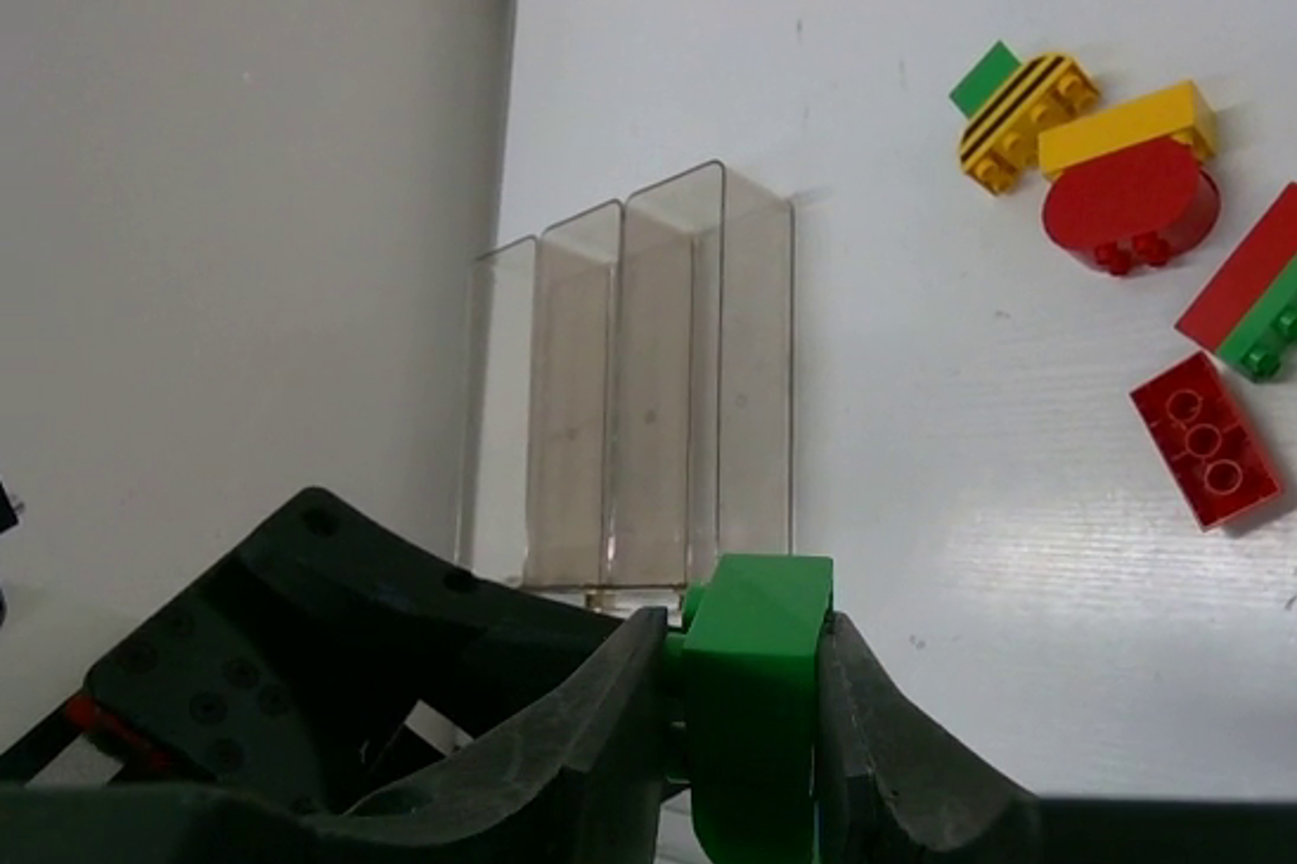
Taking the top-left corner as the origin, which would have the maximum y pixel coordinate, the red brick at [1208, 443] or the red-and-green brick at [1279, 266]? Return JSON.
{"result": "the red brick"}
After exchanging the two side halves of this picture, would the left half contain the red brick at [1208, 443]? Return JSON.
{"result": "yes"}
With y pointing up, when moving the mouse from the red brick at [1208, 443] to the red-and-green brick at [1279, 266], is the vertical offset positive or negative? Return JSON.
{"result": "positive"}
